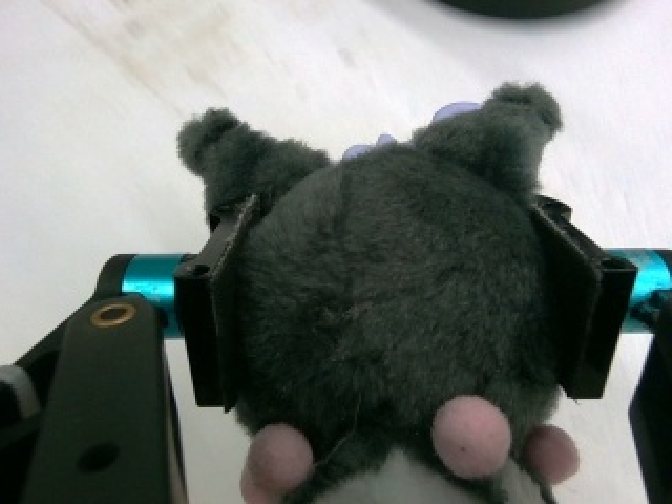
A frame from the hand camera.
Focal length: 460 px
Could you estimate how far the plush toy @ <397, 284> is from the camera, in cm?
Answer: 7.9
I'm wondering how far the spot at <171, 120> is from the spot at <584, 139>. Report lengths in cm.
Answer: 20.9
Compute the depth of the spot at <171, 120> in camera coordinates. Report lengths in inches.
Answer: 9.5
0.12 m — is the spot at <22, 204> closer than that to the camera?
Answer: nope
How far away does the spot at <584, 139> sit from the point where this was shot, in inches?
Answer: 8.5
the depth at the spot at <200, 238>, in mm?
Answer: 208
